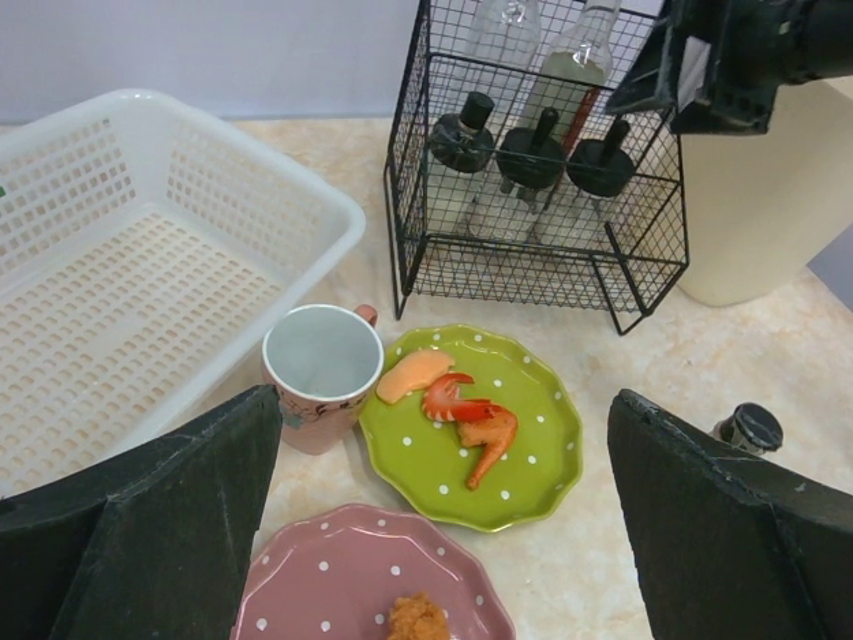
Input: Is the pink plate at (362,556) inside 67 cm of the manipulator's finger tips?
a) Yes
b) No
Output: a
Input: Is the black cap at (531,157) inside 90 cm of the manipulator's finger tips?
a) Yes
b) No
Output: a
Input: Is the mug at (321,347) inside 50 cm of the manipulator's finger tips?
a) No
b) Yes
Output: b
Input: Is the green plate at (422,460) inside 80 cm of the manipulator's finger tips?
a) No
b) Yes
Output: b
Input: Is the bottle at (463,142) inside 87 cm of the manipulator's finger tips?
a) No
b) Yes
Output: b
